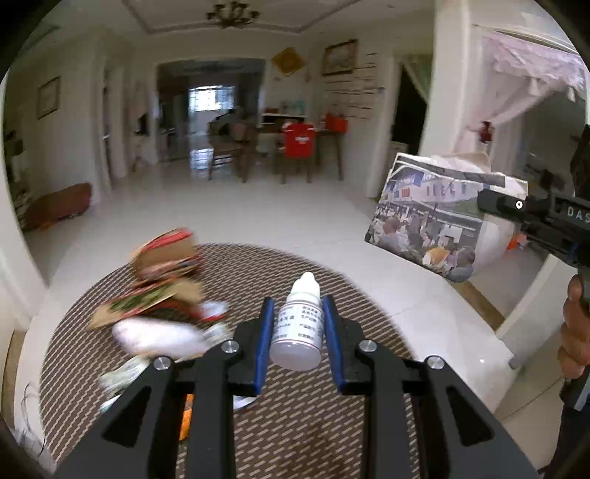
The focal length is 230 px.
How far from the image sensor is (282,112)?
12.621 ft

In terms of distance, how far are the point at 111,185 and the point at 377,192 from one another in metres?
4.008

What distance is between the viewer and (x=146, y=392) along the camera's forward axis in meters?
0.051

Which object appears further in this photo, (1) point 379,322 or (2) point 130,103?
(2) point 130,103

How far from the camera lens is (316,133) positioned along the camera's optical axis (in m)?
2.794

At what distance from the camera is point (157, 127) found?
3.203 metres

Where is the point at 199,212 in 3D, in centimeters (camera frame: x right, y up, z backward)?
(-92.8, 32.2, -202.7)

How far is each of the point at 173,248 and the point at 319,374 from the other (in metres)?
0.267

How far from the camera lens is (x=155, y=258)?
0.952ft

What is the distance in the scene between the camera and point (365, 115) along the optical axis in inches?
96.10

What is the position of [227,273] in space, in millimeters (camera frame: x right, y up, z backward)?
(-114, -45, -362)

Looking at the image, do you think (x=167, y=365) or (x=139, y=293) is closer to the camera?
(x=167, y=365)

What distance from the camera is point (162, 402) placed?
4.8cm

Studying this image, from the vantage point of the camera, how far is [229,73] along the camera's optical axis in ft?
11.478

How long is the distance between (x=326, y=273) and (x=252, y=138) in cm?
276.1

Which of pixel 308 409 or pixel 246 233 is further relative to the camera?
pixel 246 233

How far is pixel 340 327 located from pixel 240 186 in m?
2.738

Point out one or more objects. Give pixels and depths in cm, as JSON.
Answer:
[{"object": "white floor", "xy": [277, 217], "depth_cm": 205.4}, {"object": "white crumpled bag", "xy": [155, 337], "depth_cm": 20.1}, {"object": "distant dining chairs", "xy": [295, 151], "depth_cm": 263.5}, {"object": "small white dropper bottle", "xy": [298, 332], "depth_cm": 9.7}, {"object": "round dotted table", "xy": [332, 424], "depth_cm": 18.2}]
